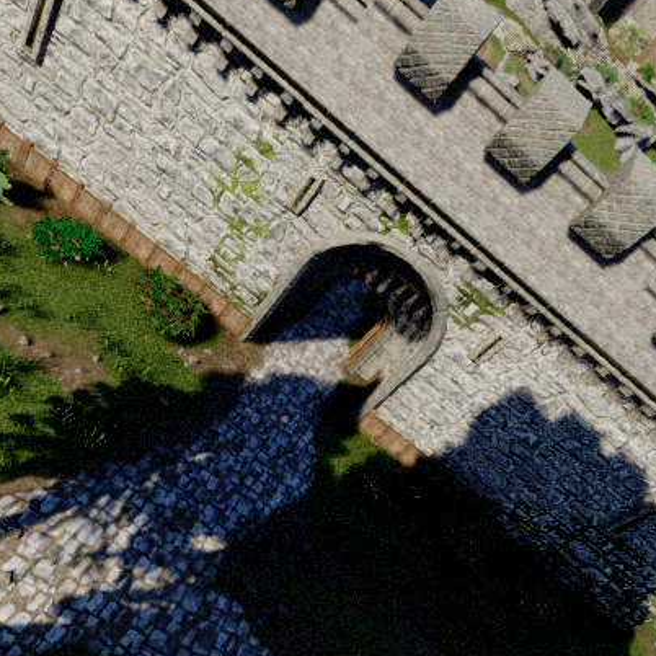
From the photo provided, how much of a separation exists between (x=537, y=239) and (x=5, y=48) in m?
16.5

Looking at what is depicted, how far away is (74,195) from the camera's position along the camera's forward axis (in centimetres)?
1788

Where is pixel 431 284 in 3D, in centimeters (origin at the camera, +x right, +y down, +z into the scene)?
(316, -132, 1546)

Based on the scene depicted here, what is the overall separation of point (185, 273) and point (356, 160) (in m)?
7.25

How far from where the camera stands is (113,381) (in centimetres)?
1507

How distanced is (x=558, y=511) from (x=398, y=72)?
15860mm

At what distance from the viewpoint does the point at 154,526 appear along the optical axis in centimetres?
1318

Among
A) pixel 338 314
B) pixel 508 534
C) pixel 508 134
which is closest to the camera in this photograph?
pixel 508 134

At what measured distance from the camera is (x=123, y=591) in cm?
1194

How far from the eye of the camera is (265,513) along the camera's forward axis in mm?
15053

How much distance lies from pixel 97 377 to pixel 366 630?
9.88 m

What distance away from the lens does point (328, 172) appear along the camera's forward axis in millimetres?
14975

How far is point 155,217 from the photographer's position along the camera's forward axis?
17629mm

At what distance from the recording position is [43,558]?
37.9ft

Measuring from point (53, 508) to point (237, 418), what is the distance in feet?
18.3

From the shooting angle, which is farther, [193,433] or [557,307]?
[193,433]

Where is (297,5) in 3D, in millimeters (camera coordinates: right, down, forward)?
(-687, -7764, 12498)

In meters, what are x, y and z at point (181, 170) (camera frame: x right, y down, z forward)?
(-4.43, -4.87, 16.46)

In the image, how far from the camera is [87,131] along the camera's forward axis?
1682cm

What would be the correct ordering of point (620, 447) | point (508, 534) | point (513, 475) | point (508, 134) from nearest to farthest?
point (508, 134) → point (620, 447) → point (513, 475) → point (508, 534)

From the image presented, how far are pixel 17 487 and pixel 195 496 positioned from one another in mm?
3999

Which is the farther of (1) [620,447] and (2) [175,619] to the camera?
(1) [620,447]

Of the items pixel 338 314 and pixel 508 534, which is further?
pixel 338 314
